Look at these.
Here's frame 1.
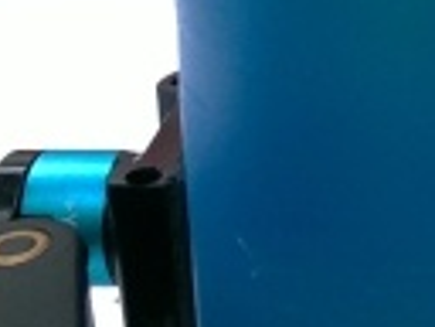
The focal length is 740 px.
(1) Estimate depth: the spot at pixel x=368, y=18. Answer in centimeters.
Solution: roughly 4.9 cm
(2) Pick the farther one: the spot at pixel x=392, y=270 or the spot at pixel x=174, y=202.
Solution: the spot at pixel x=174, y=202
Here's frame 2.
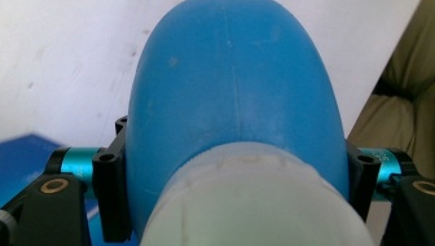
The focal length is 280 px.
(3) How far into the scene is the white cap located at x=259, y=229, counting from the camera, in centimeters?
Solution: roughly 5.7 cm
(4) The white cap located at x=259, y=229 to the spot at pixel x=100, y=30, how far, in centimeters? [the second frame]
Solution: roughly 35.9 cm
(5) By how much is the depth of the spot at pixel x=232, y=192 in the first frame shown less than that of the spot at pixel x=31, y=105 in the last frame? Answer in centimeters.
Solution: 29.8 cm
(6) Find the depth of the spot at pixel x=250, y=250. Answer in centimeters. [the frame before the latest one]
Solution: roughly 6.7 cm
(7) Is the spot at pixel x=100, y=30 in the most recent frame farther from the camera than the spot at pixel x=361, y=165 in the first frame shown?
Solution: yep
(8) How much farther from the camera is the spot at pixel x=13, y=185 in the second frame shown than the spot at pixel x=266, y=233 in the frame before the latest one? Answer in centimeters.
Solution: 17.9 cm
